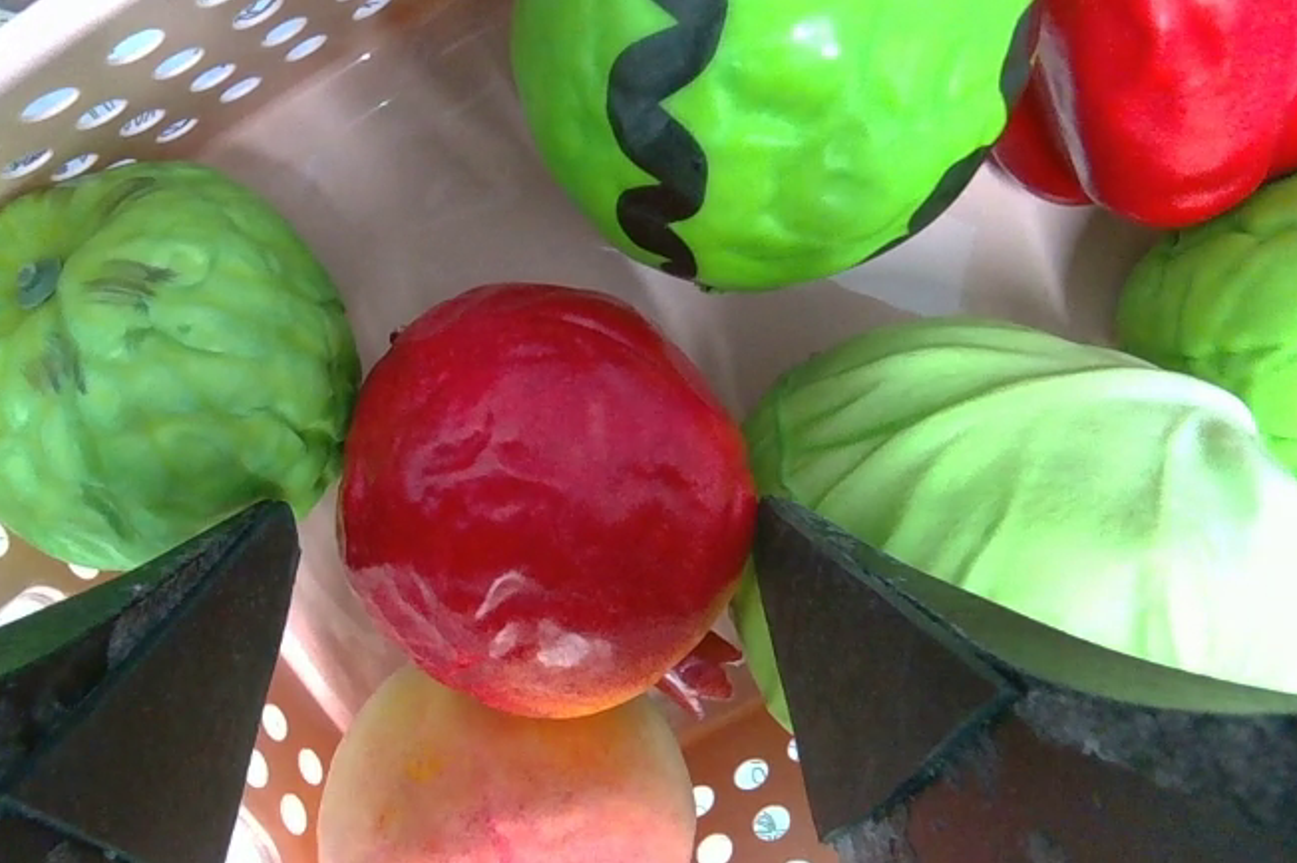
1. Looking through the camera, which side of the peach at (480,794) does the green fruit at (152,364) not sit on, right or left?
right
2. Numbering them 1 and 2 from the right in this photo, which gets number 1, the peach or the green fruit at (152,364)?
the peach
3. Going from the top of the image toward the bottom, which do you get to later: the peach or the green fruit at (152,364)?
the peach
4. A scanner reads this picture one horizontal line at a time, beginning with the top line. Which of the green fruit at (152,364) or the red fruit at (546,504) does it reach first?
the green fruit
